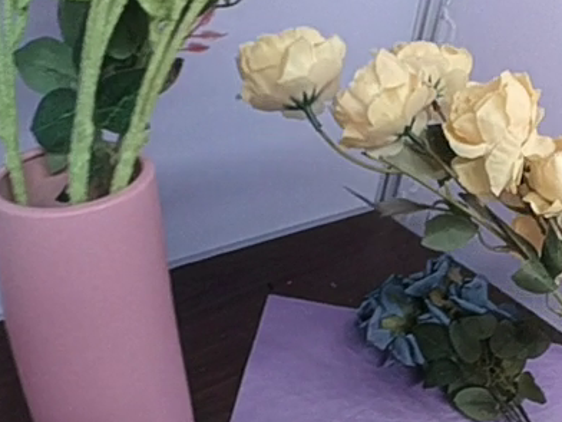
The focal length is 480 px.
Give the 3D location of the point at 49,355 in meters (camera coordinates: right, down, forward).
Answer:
(-0.120, 0.070, 0.221)

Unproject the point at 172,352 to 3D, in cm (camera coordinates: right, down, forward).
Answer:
(-6.6, 8.2, 27.4)

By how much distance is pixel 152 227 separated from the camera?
23.3cm

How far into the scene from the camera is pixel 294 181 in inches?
28.75

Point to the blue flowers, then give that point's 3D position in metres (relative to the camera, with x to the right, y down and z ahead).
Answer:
(422, 315), at (0.145, 0.106, 0.473)

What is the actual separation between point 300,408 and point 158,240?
275 millimetres

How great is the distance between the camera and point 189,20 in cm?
19.1

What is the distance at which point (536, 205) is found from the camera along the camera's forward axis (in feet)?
0.74

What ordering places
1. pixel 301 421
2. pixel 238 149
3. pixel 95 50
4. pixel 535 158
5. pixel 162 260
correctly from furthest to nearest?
pixel 238 149 > pixel 301 421 > pixel 162 260 > pixel 535 158 > pixel 95 50

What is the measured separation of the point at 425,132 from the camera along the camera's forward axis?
237 mm

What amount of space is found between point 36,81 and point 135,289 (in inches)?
4.99

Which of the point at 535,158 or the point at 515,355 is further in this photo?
the point at 515,355

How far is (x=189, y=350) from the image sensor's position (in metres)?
0.50

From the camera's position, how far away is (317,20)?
625 millimetres

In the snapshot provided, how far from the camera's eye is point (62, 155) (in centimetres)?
24.1

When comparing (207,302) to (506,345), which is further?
(207,302)

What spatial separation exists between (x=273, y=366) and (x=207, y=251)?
0.24 meters

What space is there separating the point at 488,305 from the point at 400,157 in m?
0.29
